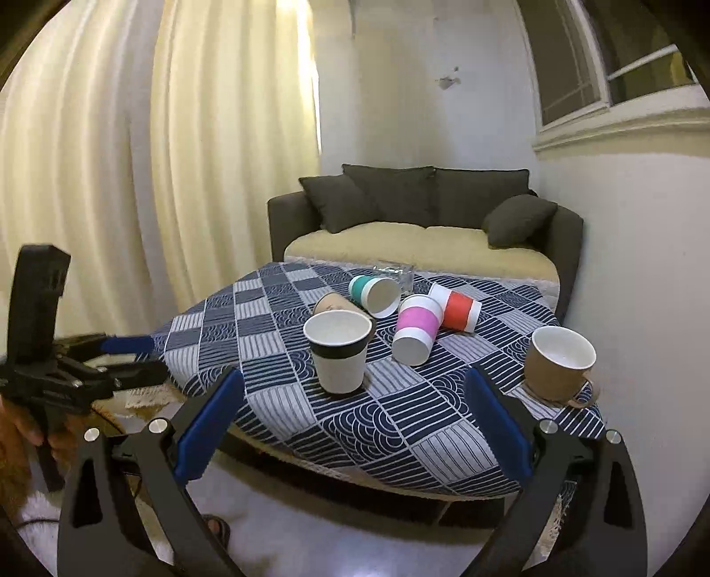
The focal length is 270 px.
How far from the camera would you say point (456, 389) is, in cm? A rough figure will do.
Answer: 31
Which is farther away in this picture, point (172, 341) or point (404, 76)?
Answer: point (404, 76)
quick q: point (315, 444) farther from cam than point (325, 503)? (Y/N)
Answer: N.
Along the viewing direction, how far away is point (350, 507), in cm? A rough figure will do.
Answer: 49
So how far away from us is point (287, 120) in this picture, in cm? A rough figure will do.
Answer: 142
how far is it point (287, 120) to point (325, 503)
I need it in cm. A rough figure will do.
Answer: 186
